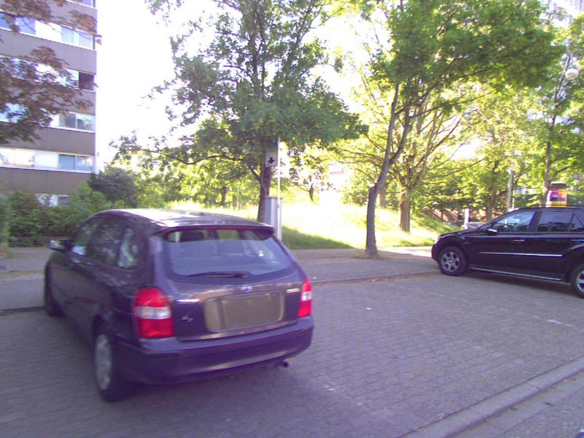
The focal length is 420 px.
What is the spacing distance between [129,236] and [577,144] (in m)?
21.6

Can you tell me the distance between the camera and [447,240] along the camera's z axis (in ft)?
36.7

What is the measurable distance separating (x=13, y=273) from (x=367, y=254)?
30.8 ft

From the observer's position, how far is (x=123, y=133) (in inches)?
642

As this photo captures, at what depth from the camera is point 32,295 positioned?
570 centimetres

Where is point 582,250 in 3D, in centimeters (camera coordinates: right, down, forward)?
(563, 59, 873)

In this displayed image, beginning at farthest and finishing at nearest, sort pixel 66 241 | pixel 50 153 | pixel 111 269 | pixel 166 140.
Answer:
pixel 50 153, pixel 166 140, pixel 66 241, pixel 111 269

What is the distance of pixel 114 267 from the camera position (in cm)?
319

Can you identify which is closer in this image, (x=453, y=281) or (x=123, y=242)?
(x=123, y=242)

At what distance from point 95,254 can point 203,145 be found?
10.5 metres

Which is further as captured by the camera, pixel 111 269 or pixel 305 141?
pixel 305 141

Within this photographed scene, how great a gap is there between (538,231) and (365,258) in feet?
14.3

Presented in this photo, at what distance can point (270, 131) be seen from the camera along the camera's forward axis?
473 inches

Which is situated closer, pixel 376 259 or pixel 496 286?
pixel 496 286

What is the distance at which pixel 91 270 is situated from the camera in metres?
3.46

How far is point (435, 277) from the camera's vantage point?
388 inches

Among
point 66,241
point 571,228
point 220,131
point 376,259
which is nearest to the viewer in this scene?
point 66,241

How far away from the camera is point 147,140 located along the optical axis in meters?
16.6

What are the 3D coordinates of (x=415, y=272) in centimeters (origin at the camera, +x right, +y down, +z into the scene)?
(293, 122, 1036)

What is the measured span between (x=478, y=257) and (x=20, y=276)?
9.77 m

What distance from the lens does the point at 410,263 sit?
1152 centimetres

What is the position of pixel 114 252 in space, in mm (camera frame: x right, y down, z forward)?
(-1453, 258, 3333)

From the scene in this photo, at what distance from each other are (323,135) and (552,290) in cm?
587
